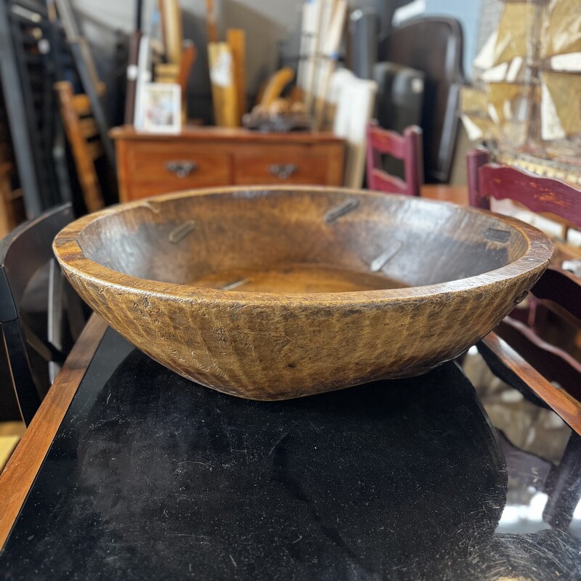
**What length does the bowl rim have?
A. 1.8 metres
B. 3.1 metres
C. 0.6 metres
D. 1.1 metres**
C

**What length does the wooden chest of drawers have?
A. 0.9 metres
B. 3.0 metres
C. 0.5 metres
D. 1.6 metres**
A

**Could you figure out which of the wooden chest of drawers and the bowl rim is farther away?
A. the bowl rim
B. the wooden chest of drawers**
B

